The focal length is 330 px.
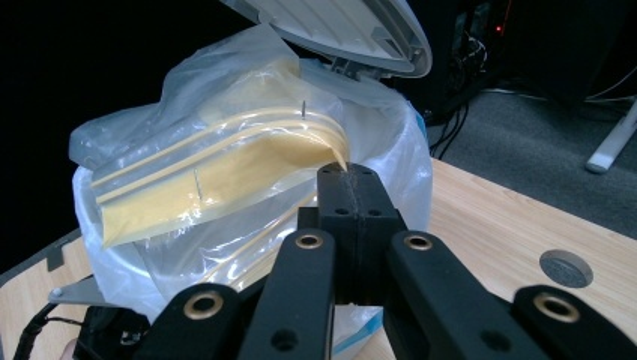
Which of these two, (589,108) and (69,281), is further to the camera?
(589,108)

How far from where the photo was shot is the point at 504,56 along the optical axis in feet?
5.55

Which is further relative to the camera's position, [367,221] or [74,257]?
[74,257]

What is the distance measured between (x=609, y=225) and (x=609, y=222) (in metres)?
0.01

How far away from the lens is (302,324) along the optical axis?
51 mm

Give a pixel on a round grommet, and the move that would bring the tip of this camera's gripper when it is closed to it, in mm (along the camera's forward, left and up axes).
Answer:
(565, 267), offset (256, -273, -94)

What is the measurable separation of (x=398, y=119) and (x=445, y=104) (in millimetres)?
1488

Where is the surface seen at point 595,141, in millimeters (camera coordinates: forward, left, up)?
(1373, -1178, 161)

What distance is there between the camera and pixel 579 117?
4.918 feet

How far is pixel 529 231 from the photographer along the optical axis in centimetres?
40.5

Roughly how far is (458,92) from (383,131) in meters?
1.55

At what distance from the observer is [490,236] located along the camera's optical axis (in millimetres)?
408

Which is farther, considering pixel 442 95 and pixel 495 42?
pixel 495 42

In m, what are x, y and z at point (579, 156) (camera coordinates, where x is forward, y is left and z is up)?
(1.326, -1.070, 0.094)

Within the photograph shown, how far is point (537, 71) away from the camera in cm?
153.9

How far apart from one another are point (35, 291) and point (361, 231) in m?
0.57

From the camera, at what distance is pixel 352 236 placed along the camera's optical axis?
8.2cm

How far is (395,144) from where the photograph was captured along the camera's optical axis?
0.18 metres
